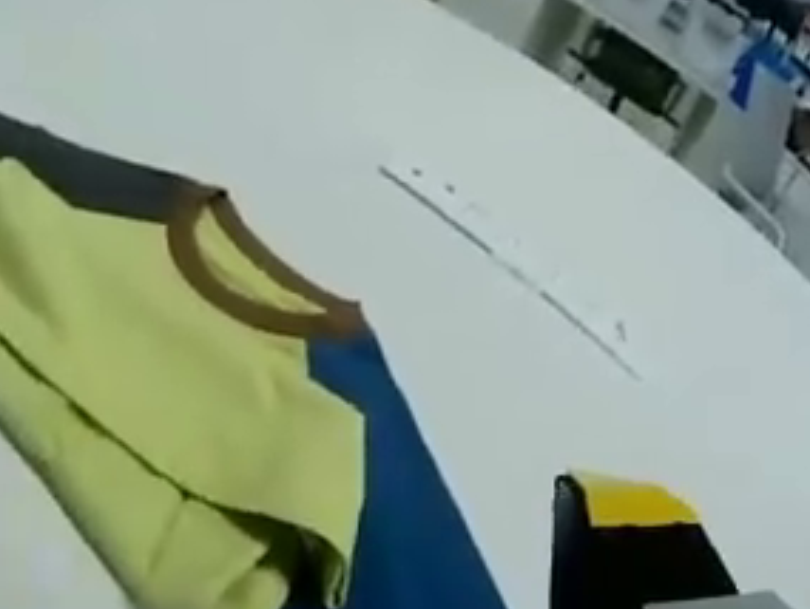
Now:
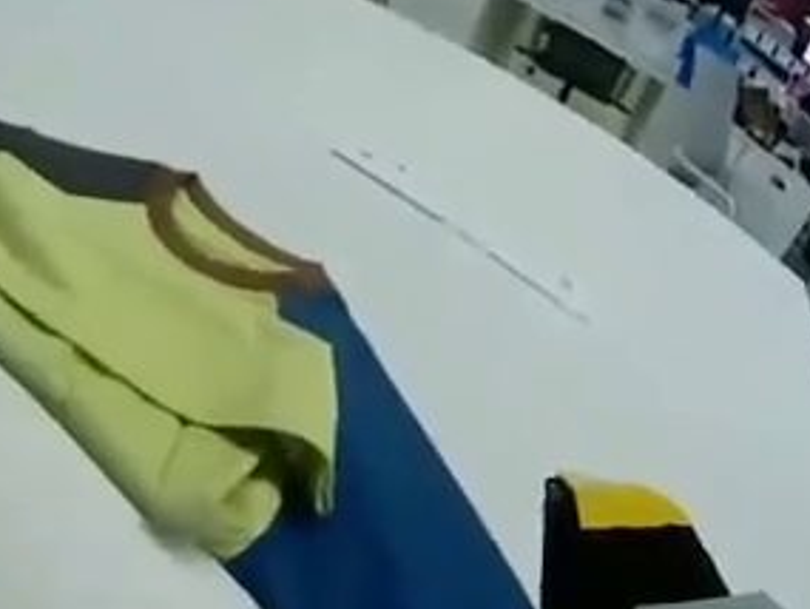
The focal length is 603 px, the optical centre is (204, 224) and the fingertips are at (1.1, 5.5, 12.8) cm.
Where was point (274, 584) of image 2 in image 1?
out of view
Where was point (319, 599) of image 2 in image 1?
out of view
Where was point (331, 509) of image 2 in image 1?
[342, 604]
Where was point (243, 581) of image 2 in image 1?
out of view
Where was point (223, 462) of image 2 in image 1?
[225, 548]
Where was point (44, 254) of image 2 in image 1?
[42, 283]
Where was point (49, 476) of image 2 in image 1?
[27, 549]
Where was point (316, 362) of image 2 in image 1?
[345, 436]
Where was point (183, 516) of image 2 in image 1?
[175, 606]
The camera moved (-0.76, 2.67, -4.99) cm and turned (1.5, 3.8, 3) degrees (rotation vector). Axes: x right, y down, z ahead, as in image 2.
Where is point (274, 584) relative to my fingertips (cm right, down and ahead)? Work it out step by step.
Match in image 1: out of view, so can't triangulate
Estimated depth ≈ 23.6 cm
Right of the camera ≈ 3.1 cm
Down from the camera ≈ 16.3 cm
Offset = (right, down, depth) − fingertips = (3.1, 16.3, 23.6) − (1.1, 5.5, 12.8) = (2.0, 10.8, 10.8) cm
Would the fingertips close on that exact spot? no
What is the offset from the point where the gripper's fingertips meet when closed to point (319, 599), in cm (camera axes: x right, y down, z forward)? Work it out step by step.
Match in image 1: out of view, so can't triangulate
Estimated depth ≈ 23.3 cm
Right of the camera ≈ 5.3 cm
Down from the camera ≈ 17.1 cm
Offset = (right, down, depth) − fingertips = (5.3, 17.1, 23.3) − (1.1, 5.5, 12.8) = (4.2, 11.6, 10.5) cm
Would the fingertips close on that exact spot? no
